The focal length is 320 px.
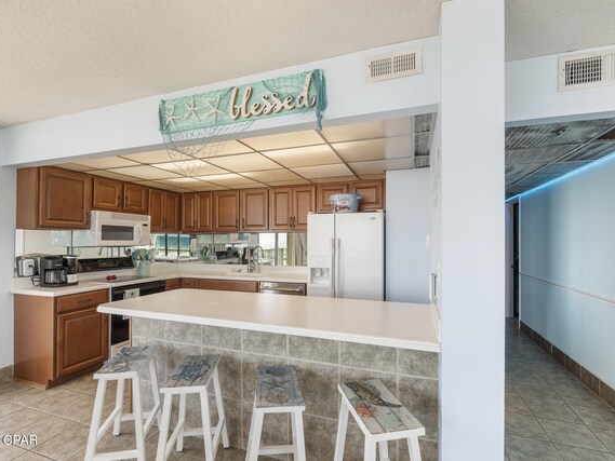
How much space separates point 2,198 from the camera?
2.86 metres

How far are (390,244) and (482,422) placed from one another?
7.51 ft

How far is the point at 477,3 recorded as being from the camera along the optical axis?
1291mm

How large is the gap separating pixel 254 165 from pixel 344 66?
5.43 ft

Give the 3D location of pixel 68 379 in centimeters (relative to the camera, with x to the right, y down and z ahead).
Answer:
(-216, 135, 286)

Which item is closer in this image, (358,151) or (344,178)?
(358,151)

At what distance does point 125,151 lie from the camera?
232cm

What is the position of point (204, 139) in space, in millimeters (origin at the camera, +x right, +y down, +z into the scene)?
(-694, -614, 2144)

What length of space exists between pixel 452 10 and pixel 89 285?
3592 mm

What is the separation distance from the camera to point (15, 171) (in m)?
2.97

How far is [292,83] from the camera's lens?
1824 millimetres

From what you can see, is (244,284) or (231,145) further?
(244,284)

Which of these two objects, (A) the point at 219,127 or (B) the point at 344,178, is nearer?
(A) the point at 219,127

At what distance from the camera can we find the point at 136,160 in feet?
9.64

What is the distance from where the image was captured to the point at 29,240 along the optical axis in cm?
311

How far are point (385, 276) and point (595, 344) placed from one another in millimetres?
1889

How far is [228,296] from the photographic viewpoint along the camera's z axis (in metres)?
2.40

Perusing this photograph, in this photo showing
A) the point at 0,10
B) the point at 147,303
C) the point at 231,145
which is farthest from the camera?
the point at 231,145

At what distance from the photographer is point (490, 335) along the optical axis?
49.6 inches

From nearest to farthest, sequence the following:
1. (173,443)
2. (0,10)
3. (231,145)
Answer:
(0,10) < (173,443) < (231,145)

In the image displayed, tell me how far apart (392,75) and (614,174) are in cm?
232

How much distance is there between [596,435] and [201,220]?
4.60 meters

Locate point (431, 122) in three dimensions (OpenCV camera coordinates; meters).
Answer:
(0.79, -0.69, 2.04)
